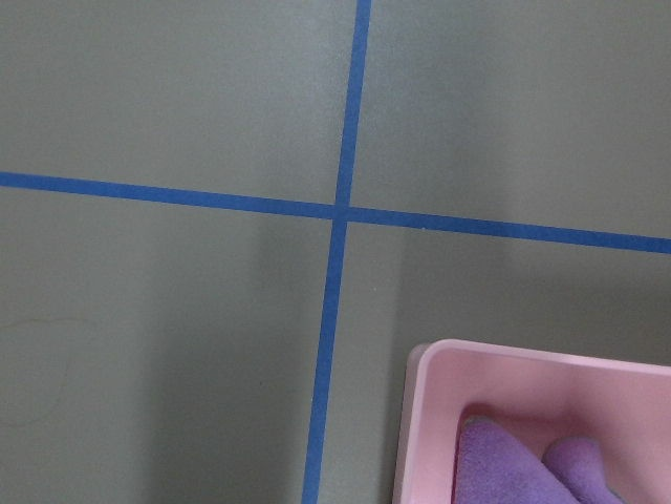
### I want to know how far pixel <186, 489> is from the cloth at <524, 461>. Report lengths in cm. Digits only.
21.0

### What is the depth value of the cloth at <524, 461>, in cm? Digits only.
27.3

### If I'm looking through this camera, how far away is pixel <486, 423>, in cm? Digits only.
29.7

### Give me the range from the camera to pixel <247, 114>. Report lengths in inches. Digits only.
13.3

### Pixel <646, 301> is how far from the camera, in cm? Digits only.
32.2

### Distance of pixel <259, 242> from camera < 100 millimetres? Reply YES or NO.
NO

